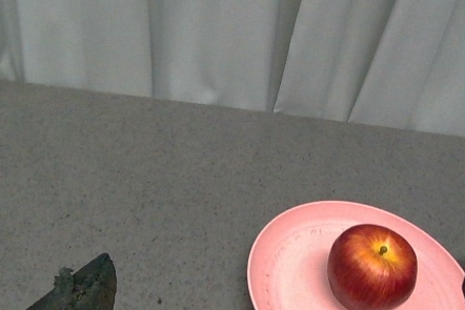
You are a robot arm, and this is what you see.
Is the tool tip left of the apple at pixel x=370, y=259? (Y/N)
Y
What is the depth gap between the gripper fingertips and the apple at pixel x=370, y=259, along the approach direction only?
Along the tool axis, the apple at pixel x=370, y=259 sits beyond the tool tip by 0.208 meters.
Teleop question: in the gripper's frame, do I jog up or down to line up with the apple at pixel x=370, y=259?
For pointing at the apple at pixel x=370, y=259, the required vertical shift in the tool frame is down.
